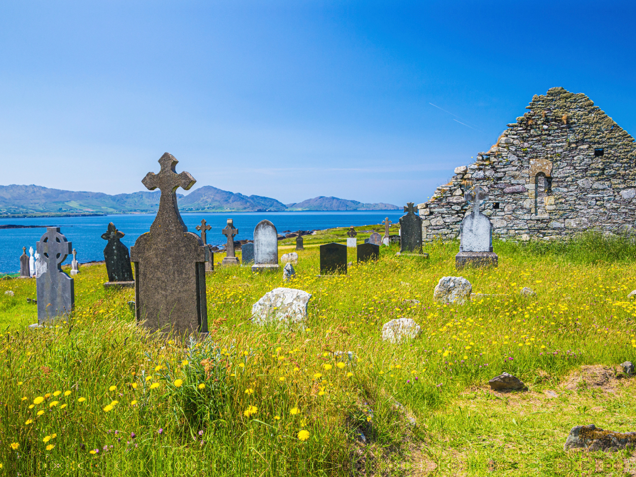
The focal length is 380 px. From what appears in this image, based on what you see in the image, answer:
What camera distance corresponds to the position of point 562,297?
7.08 m

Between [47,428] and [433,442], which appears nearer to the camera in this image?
[47,428]

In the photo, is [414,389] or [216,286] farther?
[216,286]

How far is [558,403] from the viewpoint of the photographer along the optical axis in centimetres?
394

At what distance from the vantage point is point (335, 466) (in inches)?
99.8

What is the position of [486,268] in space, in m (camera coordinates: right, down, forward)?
(4.63, 0.83, 10.60)

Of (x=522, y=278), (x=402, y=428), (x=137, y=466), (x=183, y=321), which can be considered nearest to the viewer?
(x=137, y=466)

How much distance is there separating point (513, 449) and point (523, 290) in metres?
4.93

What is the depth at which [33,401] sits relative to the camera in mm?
2739

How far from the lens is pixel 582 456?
2834 mm

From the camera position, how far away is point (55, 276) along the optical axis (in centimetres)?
685

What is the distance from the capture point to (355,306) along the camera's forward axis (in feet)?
22.4

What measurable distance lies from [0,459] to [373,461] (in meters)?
2.43

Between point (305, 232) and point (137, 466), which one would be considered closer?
point (137, 466)

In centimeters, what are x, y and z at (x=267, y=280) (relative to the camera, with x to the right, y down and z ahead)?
(-138, 113, 1029)

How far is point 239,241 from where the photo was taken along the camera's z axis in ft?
114

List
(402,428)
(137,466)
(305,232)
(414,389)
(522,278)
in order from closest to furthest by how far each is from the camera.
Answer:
(137,466)
(402,428)
(414,389)
(522,278)
(305,232)

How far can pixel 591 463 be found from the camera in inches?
108

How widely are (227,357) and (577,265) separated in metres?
11.6

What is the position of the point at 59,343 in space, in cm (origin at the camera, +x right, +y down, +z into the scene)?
(-243, 99, 352)

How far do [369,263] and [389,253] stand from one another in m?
3.20

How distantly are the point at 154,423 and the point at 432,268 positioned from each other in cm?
961

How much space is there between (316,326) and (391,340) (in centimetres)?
103
